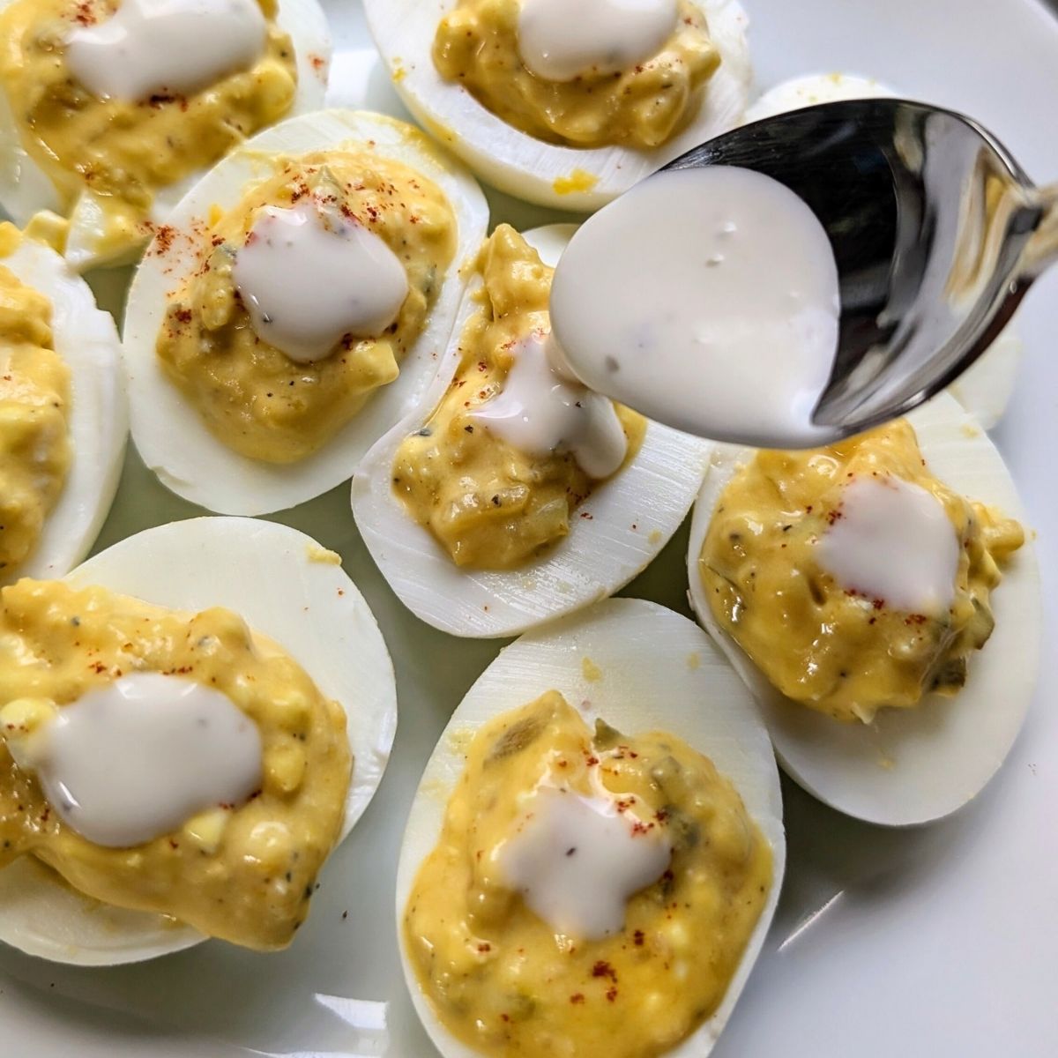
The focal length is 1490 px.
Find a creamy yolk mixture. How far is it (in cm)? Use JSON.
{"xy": [472, 456], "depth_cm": 18.1}
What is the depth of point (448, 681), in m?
0.203
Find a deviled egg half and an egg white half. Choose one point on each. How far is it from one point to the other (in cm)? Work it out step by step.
Deviled egg half: at (875, 609), depth ≈ 17.4 cm
Egg white half: at (935, 726), depth ≈ 18.4 cm
Offset across the image ≈ 1.8 cm
Depth offset = 18.4 - 17.4 = 1.0 cm
Distance = √(offset across the image² + depth offset²) = √(1.8² + 1.0²) = 2.1 cm
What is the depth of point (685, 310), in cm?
16.4
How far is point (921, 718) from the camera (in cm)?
18.4
